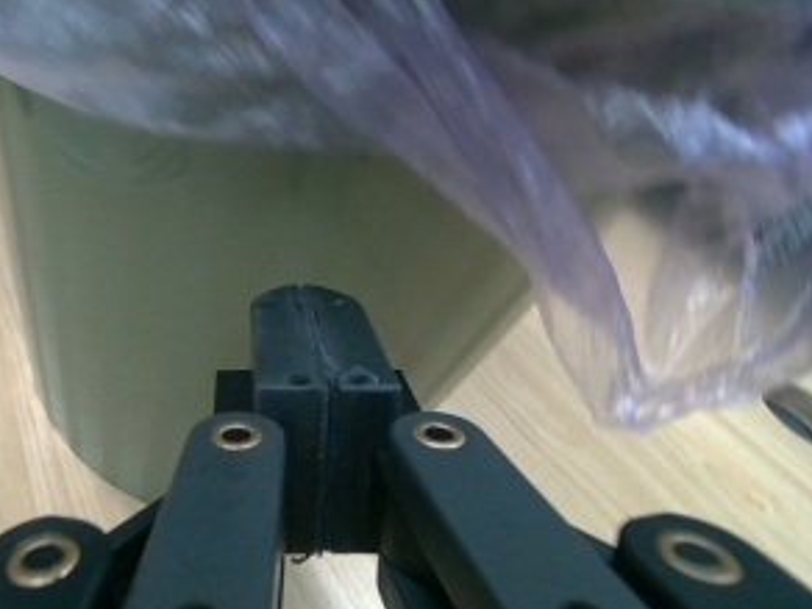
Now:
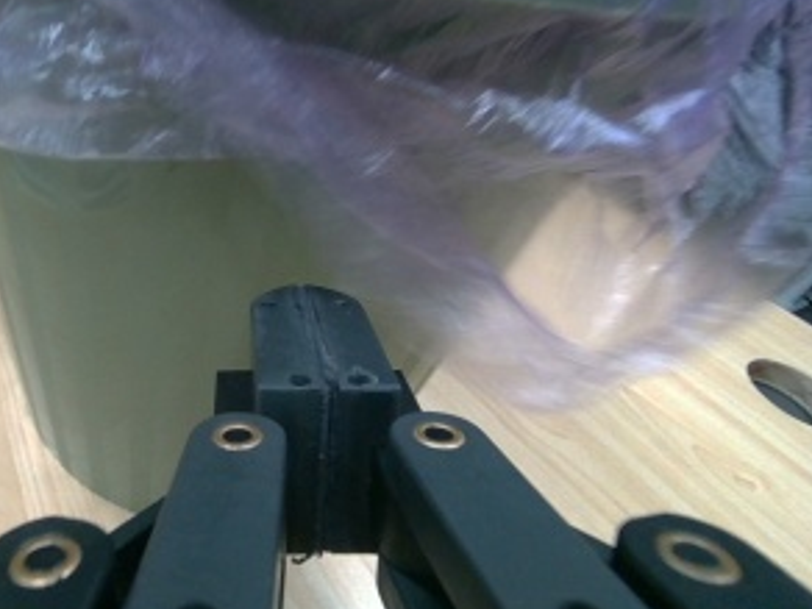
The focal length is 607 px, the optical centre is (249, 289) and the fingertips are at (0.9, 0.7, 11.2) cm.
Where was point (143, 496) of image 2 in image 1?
[154, 486]
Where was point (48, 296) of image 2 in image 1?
[80, 277]
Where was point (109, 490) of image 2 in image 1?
[120, 479]
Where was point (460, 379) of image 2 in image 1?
[475, 383]
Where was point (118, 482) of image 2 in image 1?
[129, 470]
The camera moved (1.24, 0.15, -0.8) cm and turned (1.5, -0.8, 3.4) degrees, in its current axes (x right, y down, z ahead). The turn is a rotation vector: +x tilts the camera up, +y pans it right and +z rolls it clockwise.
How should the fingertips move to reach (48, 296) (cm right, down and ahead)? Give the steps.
In image 1: (80, 277)
Lens distortion: small
Corrected for the turn = (80, 277) rotated by (-1.5, 0.8, -3.4) degrees = (89, 303)
Parallax in x = 89 - 48 = 41 px
Pixels from centre = 89 - 249 = -160 px
Depth = (focal length * move right - pixels from centre * move ahead) / parallax = (607 * 1.24 - (-160) * (-0.8)) / 41 = (752.68 - 128) / 41 = 624.68 / 41 = 15.2 cm
Right of the camera = (x - centre x) * depth / focal length = (48 - 249) * 15.2 / 607 = -5.0 cm
Down from the camera = (y - centre y) * depth / focal length = (296 - 289) * 15.2 / 607 = 0.2 cm
Offset = (right, down, depth) - fingertips = (-5.0, 0.2, 15.2) - (0.9, 0.7, 11.2) = (-5.9, -0.5, 4.0) cm
Between the fingers? no
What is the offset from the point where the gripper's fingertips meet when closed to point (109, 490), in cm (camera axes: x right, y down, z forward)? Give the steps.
In image 1: (120, 479)
Lens distortion: small
Corrected for the turn = (120, 479) rotated by (-1.5, 0.8, -3.4) degrees = (140, 503)
Parallax in x = 140 - 109 = 31 px
Pixels from centre = 140 - 249 = -109 px
Depth = (focal length * move right - pixels from centre * move ahead) / parallax = (607 * 1.24 - (-109) * (-0.8)) / 31 = (752.68 - 87.2) / 31 = 665.48 / 31 = 21.5 cm
Right of the camera = (x - centre x) * depth / focal length = (109 - 249) * 21.5 / 607 = -5.0 cm
Down from the camera = (y - centre y) * depth / focal length = (490 - 289) * 21.5 / 607 = 7.1 cm
Offset = (right, down, depth) - fingertips = (-5.0, 7.1, 21.5) - (0.9, 0.7, 11.2) = (-5.9, 6.4, 10.3) cm
Between the fingers? no
